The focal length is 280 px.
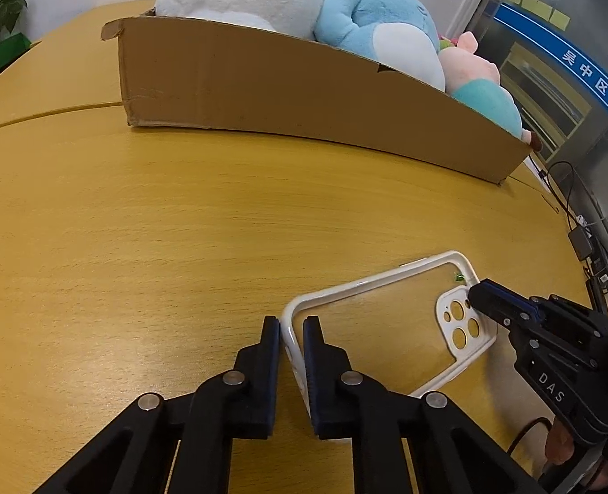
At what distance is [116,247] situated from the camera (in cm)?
12.6

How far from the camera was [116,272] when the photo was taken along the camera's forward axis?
0.392 ft

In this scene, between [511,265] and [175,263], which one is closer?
[175,263]

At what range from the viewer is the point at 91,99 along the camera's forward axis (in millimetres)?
175

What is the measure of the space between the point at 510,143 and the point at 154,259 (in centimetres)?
34.5

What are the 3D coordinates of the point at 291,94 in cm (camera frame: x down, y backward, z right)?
(-10.2, -16.7, -0.8)

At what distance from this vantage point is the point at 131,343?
0.106m

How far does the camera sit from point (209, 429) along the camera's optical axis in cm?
5.5

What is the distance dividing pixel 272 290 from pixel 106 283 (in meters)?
0.090

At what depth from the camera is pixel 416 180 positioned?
0.247m

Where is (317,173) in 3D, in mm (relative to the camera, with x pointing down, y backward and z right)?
(-55, -201, 11)

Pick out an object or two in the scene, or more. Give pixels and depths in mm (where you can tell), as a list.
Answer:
- long cardboard box (292,86): 160 mm
- clear phone case (382,328)
- blue plush toy (373,28): 195 mm

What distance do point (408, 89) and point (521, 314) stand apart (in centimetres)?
17.6

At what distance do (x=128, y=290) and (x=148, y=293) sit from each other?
12mm

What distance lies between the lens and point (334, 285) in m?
0.158

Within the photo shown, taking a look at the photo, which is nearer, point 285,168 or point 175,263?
point 175,263

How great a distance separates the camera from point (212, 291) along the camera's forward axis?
0.133m

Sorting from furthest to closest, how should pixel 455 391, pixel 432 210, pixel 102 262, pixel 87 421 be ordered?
pixel 432 210 > pixel 455 391 > pixel 102 262 > pixel 87 421
